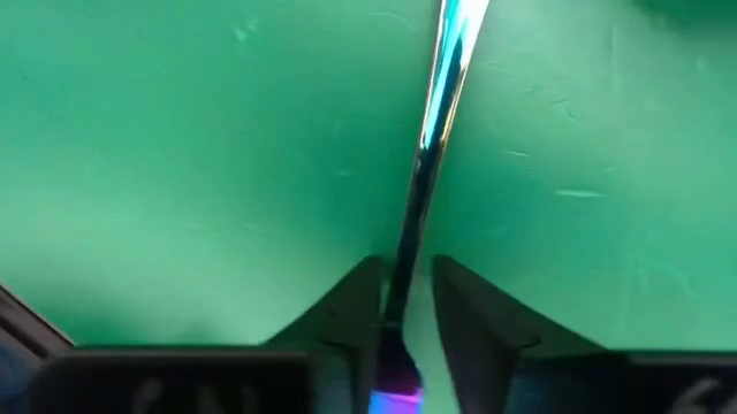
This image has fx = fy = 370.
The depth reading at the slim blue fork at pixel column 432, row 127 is 86 millimeters.
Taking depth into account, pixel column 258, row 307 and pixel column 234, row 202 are 35 millimeters apart.
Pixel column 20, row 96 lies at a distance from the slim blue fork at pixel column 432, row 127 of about 120 millimeters.
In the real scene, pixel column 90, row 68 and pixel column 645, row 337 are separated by 174 millimeters, point to point.
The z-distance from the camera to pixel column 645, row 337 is 105 millimeters.
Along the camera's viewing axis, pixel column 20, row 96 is 108 millimeters out.
